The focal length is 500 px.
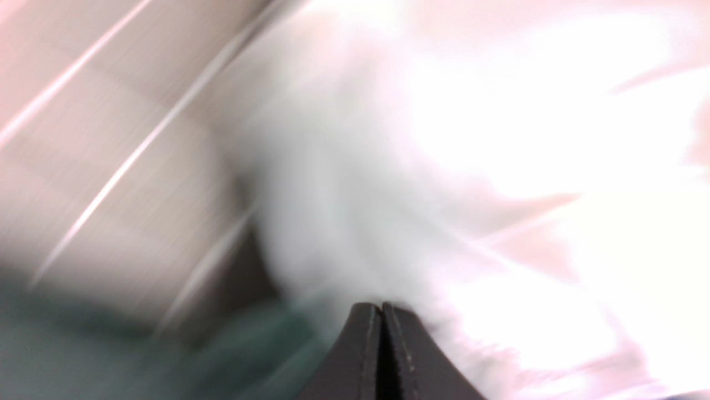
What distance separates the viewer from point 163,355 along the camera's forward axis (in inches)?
6.39

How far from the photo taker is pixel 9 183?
0.168 m

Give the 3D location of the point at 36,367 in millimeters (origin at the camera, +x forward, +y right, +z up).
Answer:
(153, -100, -48)

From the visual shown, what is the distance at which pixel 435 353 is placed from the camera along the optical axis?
90mm

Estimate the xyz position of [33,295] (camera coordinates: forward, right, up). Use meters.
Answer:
(0.159, -0.105, -0.027)

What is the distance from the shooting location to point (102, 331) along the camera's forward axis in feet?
0.530

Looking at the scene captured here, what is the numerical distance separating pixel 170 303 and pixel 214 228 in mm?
29

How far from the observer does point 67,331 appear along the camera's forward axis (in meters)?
0.159

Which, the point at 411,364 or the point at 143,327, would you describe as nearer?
the point at 411,364

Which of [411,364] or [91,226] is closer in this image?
[411,364]

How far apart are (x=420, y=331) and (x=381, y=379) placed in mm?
12

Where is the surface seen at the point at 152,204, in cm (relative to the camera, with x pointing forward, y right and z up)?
(17.2, -7.3, 0.2)

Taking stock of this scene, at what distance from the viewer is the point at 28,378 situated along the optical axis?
0.152 m

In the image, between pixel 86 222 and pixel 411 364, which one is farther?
pixel 86 222

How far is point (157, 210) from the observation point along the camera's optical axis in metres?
0.172

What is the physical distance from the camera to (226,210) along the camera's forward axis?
0.583 feet

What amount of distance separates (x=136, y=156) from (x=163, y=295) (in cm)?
5.0

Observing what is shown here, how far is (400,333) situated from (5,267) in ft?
0.444

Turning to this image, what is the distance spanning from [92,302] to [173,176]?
0.048 metres

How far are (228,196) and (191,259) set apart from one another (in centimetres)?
2.5

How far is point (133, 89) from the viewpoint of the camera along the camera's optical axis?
18.4 centimetres
